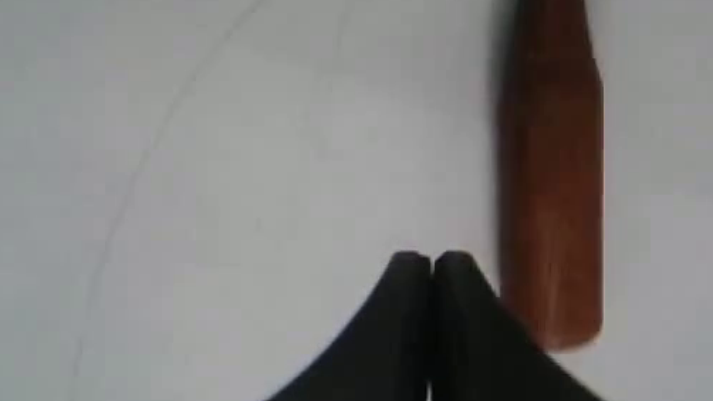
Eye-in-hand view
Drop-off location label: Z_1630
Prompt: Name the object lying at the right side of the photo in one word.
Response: Bottle

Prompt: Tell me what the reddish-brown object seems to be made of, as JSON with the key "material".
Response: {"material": "glass or plastic"}

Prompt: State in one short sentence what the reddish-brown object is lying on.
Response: The reddish-brown object is lying on a whitish surface.

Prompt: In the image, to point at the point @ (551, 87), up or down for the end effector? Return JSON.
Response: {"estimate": "up"}

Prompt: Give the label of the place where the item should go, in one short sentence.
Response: The item should go to Z_1630.

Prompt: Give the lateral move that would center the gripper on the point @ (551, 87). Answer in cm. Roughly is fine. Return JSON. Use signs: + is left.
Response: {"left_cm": -3}

